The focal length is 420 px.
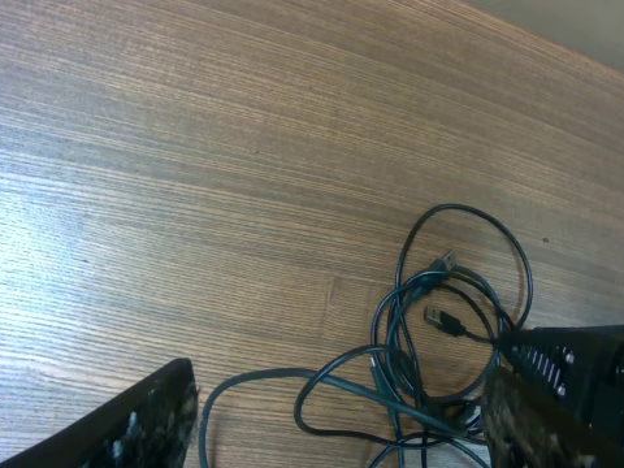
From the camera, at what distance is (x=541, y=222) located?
1.155 ft

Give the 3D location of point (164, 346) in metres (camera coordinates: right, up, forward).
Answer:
(-0.090, -0.069, 0.266)

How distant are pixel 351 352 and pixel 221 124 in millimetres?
185

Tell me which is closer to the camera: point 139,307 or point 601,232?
point 139,307

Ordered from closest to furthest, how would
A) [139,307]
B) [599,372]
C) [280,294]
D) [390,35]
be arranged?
[599,372] → [139,307] → [280,294] → [390,35]

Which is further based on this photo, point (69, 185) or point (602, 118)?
point (602, 118)

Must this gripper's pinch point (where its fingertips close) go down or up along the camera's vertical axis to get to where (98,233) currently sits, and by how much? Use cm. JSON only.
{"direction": "up", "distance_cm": 3.4}

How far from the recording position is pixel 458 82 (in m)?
0.363

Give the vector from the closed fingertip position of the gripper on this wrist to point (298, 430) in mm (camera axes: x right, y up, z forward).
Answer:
(-15, -93, 178)

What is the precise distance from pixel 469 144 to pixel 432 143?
0.037 metres

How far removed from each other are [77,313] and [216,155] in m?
0.132

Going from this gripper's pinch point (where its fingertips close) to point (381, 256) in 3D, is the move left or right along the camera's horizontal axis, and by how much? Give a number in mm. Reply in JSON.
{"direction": "right", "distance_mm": 46}

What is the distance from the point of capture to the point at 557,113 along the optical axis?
383mm

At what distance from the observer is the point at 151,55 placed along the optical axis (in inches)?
11.99

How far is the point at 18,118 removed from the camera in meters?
0.276

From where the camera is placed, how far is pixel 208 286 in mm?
280

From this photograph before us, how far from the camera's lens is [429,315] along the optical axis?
31.0 centimetres

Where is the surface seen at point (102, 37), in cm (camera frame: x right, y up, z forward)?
(-14.3, 13.5, 29.9)

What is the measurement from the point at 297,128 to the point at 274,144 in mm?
23

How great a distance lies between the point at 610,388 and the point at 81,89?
0.366m

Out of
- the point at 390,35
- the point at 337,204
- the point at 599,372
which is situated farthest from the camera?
the point at 390,35

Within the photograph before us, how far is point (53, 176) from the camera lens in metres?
0.273

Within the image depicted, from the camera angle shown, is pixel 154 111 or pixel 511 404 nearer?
pixel 511 404

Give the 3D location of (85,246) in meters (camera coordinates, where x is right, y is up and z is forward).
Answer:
(-0.138, -0.008, 0.269)

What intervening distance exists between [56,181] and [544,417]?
29.2cm

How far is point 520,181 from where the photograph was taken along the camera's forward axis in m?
0.356

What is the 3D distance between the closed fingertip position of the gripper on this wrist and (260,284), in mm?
197
